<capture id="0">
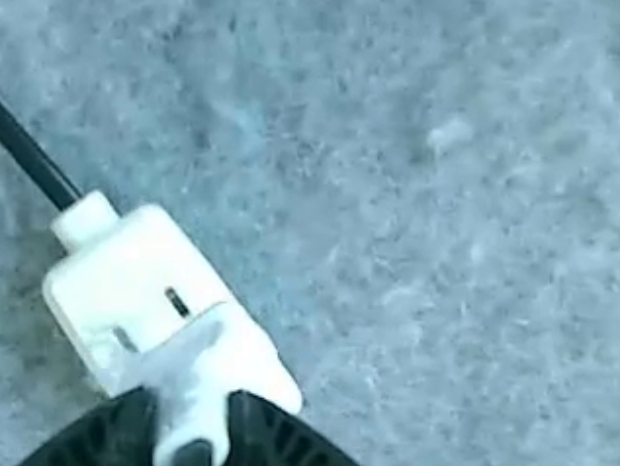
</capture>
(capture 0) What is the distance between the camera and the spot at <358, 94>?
18.4 cm
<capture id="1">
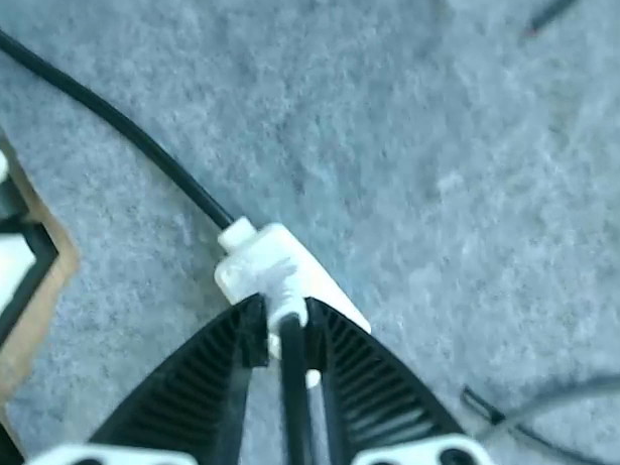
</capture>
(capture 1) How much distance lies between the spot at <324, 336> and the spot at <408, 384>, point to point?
2.4 cm
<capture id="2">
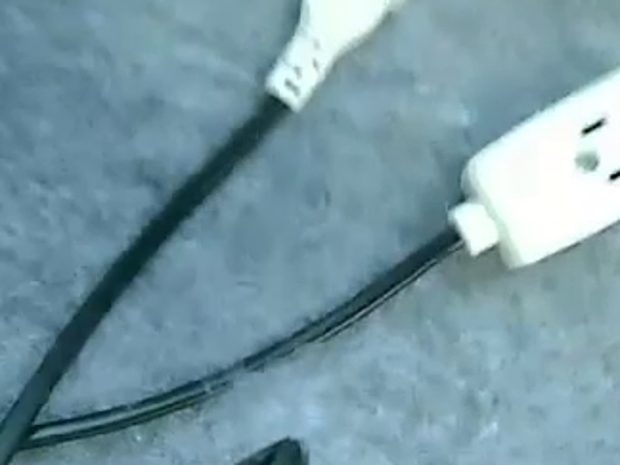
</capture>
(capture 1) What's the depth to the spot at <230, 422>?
9.0 cm
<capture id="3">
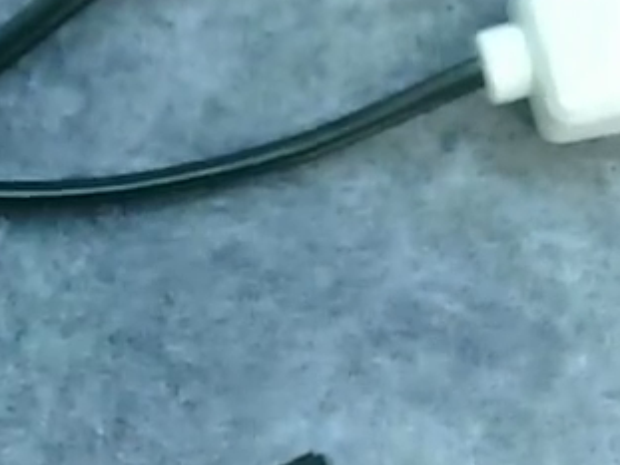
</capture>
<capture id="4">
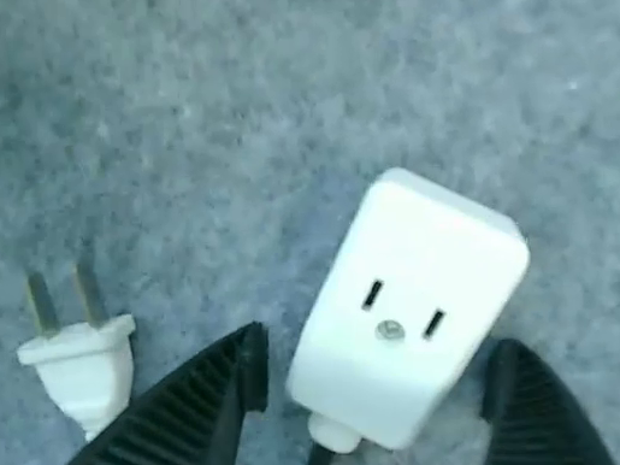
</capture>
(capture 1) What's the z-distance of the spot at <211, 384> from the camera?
9.4 cm
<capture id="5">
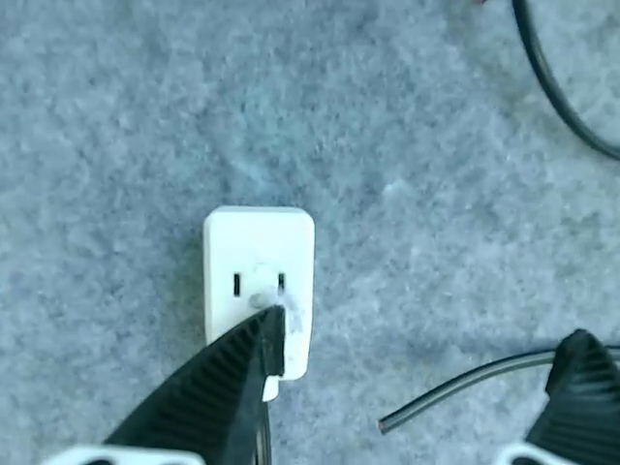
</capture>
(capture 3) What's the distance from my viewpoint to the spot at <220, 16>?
15.6 cm
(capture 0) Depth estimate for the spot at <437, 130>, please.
18.6 cm
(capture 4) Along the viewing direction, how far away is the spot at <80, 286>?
12.6 cm
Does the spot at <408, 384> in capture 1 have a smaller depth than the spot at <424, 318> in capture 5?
yes
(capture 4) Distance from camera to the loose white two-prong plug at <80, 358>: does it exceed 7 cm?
yes
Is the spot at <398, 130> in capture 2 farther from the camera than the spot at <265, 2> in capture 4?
yes
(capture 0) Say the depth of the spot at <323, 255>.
18.4 cm
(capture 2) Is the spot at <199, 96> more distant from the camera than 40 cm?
no
